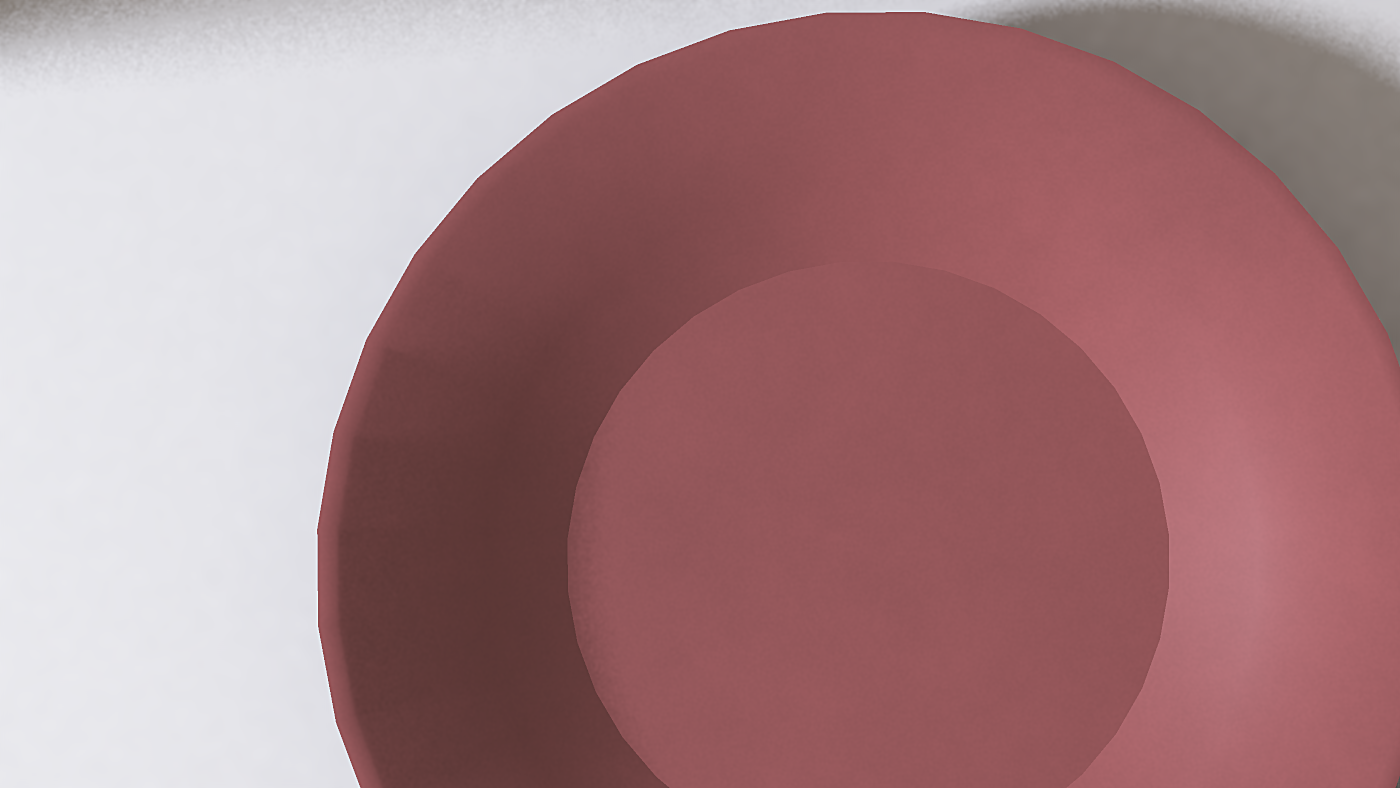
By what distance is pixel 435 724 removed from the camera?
34.4 cm

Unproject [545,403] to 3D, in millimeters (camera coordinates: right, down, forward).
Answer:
(-26, 2, 352)

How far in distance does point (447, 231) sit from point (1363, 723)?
0.170m

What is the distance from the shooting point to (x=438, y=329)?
1.117ft

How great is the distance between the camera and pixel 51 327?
0.360 metres

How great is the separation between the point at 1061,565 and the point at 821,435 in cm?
4.7

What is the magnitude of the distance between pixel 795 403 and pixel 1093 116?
6.9 centimetres

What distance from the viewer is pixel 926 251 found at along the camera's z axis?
13.97 inches

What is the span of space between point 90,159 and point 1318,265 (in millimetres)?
208

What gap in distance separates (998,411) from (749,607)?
2.14 inches

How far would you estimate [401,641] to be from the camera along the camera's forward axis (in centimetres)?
34.3

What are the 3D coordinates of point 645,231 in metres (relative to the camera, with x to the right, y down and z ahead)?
(-0.009, -0.027, 0.348)

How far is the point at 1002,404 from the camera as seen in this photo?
14.03 inches

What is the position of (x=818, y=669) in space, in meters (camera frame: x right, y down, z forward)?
(0.020, 0.047, 0.357)

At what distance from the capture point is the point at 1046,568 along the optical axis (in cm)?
35.7

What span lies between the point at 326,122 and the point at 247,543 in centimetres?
7.4

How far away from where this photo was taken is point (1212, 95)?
360 millimetres

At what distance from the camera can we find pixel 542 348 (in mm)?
350
